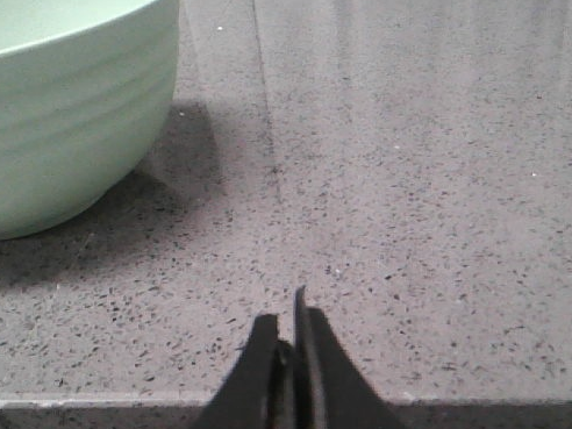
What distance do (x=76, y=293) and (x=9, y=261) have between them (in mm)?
46

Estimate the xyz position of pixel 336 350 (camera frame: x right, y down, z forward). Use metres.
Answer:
(0.008, 0.023, 0.096)

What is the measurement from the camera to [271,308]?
0.218 m

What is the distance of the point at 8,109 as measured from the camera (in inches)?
7.74

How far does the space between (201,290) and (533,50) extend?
1.066 ft

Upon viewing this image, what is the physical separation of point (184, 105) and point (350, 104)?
0.116 meters

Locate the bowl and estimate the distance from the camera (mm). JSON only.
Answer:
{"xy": [28, 97], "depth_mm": 198}

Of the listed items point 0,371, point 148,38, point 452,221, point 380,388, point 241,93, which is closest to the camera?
point 380,388

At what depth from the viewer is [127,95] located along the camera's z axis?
231 mm

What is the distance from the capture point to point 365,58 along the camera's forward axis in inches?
17.41

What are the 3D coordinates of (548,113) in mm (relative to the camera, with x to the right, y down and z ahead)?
(151, -59, 333)

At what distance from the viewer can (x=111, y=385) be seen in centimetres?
19.5

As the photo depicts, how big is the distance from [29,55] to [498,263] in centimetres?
18.8

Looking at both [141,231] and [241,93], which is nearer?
[141,231]

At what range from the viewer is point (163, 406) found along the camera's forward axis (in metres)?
0.188

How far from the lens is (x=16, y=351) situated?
0.212 metres

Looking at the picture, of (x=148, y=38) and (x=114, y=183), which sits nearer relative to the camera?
(x=148, y=38)

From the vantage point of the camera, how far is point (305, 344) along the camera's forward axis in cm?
9.7
